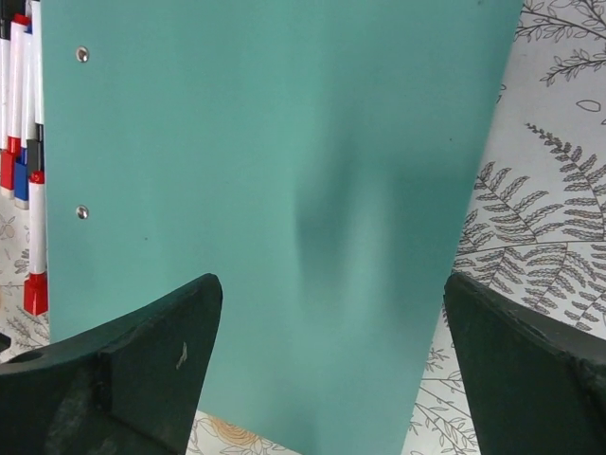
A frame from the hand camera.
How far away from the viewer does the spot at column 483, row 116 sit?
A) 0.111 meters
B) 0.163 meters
B)

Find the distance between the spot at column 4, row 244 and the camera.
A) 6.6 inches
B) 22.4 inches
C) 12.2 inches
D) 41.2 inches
C)

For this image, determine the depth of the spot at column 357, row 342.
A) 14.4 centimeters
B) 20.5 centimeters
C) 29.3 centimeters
B)

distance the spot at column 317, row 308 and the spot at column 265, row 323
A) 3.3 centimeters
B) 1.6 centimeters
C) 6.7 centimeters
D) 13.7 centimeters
A)

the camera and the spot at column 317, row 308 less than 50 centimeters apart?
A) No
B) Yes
B)

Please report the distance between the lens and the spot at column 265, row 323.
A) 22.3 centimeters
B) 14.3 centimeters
A)

